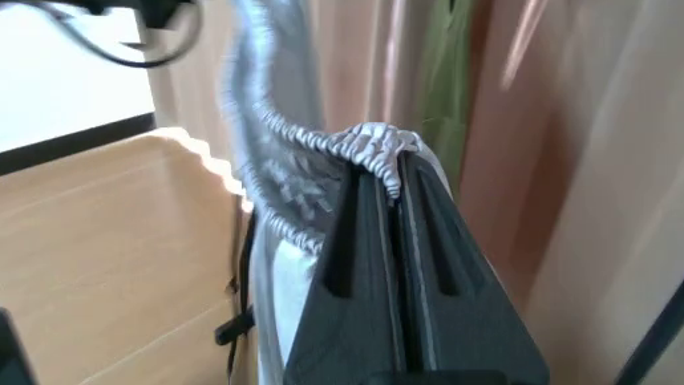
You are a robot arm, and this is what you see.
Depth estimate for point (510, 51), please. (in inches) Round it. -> I'd say 25 in.
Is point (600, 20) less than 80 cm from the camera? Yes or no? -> Yes
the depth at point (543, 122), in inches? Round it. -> I'd say 26 in.
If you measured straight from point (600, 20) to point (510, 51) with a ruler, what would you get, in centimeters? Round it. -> approx 13 cm
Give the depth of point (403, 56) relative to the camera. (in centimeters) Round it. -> It's about 76 cm away.
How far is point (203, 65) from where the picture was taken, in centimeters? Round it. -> It's roughly 126 cm from the lens.
